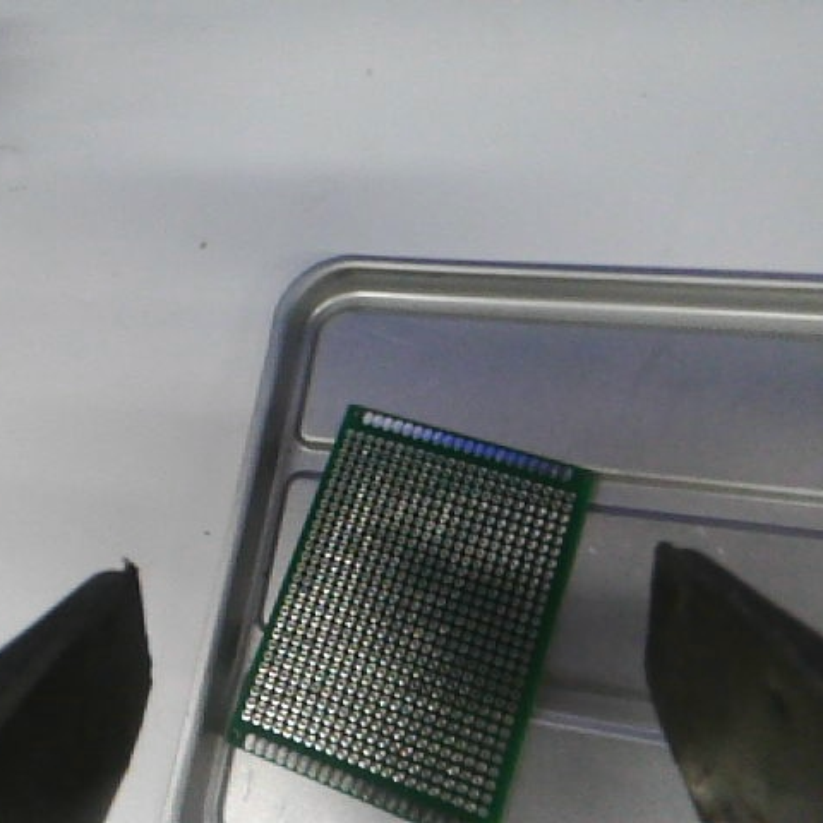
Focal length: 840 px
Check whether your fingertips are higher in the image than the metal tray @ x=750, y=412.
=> No.
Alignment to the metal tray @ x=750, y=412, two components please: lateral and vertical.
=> Right: 7.9 cm, up: 0.0 cm.
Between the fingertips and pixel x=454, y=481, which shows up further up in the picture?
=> Pixel x=454, y=481.
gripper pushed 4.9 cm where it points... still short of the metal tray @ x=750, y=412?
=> Yes.
